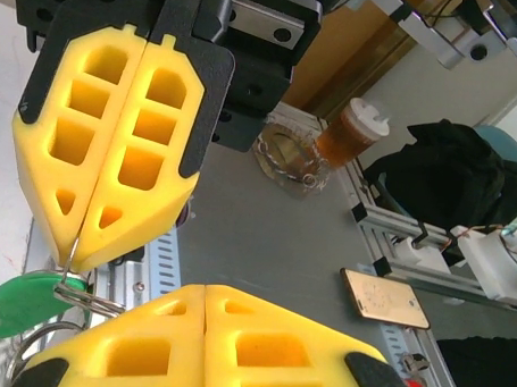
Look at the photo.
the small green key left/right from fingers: Left by 4.9 cm
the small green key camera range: 11.8 cm
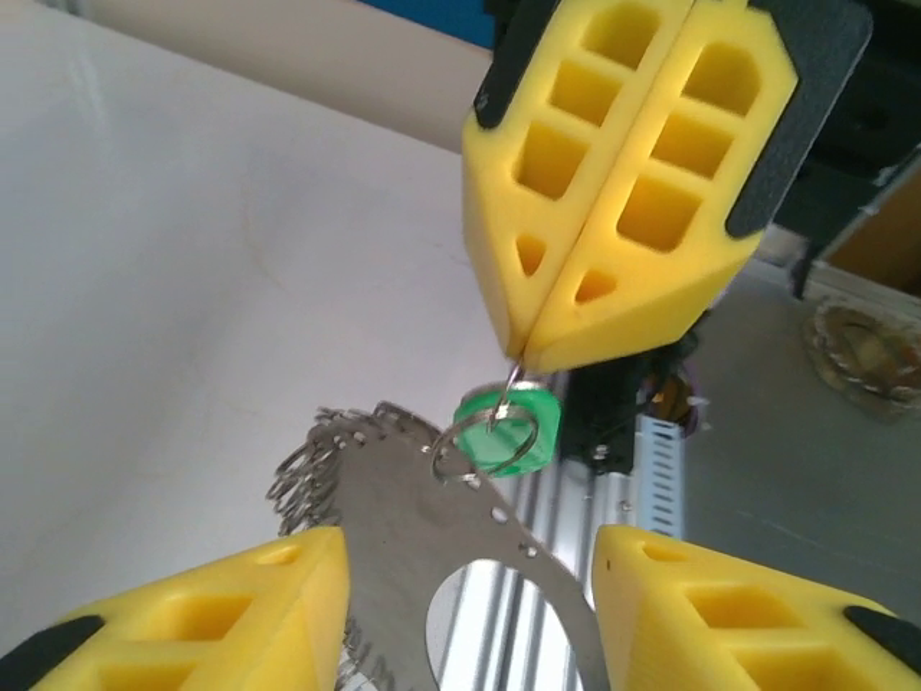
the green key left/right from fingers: Right by 0.4 cm
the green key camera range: 11.8 cm
